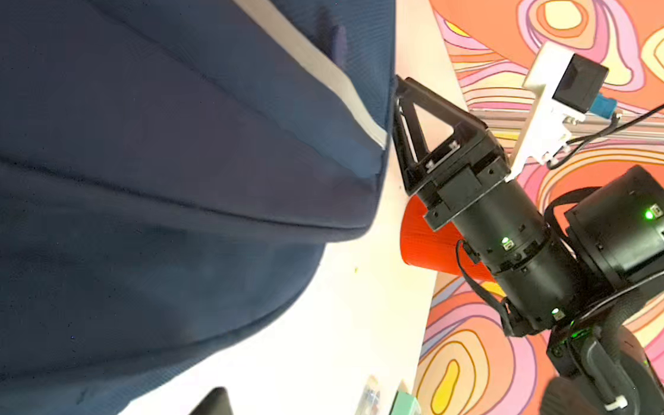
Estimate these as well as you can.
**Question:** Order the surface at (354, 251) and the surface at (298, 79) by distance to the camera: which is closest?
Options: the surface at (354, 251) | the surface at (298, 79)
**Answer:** the surface at (298, 79)

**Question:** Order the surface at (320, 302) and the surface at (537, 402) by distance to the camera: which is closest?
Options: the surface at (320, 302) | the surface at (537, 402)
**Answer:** the surface at (320, 302)

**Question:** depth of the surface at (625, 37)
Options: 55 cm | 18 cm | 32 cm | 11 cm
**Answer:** 55 cm

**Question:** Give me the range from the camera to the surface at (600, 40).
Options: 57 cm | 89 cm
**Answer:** 57 cm

